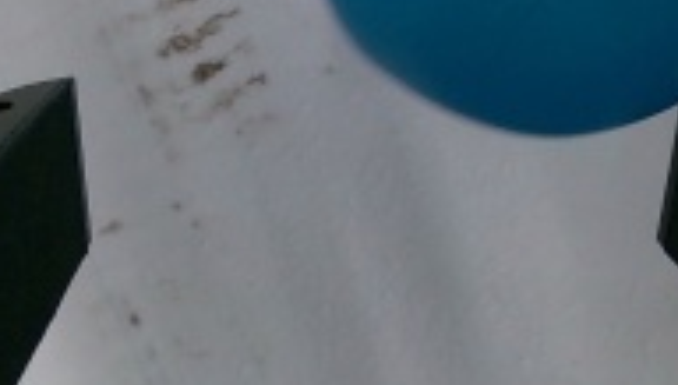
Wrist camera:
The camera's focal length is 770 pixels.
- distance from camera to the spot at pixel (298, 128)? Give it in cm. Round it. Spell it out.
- Twenty-four centimetres.
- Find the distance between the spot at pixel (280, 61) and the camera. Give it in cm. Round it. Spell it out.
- Twenty-three centimetres.
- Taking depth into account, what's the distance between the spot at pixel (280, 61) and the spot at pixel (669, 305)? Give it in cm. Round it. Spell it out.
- Fourteen centimetres.
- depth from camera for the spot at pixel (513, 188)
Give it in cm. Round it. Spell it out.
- Twenty-four centimetres.
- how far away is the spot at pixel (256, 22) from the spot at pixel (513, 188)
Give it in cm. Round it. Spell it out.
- Ten centimetres.
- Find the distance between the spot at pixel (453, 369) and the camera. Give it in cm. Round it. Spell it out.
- Twenty-six centimetres.
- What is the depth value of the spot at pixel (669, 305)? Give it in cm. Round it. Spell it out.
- Twenty-five centimetres.
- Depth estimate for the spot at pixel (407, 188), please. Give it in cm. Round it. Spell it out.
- Twenty-four centimetres.
